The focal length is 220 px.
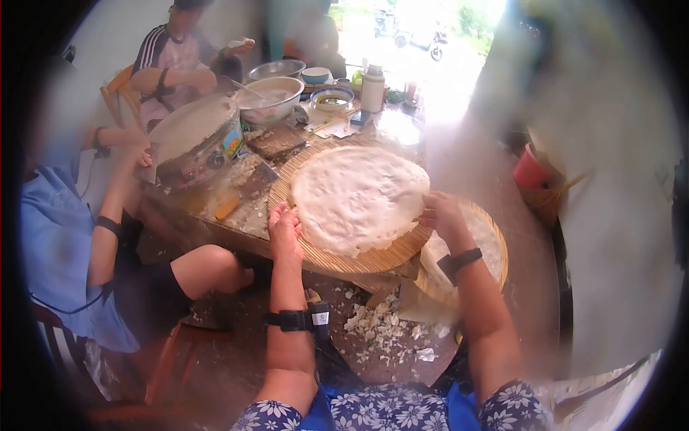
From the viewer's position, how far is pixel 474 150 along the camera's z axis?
1.588 metres

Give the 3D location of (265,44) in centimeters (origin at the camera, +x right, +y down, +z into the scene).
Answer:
(-83.4, -157.1, 144.8)

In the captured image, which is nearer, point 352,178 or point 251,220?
point 251,220

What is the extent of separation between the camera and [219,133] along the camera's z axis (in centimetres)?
47.6

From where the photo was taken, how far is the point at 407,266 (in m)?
0.462

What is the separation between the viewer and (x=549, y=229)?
3.569ft

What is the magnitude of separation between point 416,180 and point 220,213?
499 millimetres

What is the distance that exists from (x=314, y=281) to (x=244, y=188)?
0.501 metres

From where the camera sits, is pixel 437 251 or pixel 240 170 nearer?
pixel 240 170

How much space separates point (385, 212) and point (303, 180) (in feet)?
0.741

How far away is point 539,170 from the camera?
3.841 feet

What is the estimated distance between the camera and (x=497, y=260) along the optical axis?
25.68 inches

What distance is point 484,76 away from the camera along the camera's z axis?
5.177 ft

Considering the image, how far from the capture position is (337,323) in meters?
0.791

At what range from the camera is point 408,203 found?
1.649ft

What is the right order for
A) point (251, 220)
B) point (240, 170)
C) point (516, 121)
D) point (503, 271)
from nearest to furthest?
point (251, 220) < point (240, 170) < point (503, 271) < point (516, 121)

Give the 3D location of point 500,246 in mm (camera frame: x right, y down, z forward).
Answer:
(555, 123, 698)

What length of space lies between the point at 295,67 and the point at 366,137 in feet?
2.014

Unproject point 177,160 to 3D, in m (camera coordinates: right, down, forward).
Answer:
(-0.458, -0.139, 0.415)

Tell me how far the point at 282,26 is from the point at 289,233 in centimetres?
171.0

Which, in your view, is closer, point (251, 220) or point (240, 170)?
point (251, 220)

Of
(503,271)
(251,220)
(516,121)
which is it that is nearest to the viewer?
(251,220)

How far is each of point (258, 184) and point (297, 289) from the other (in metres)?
0.314
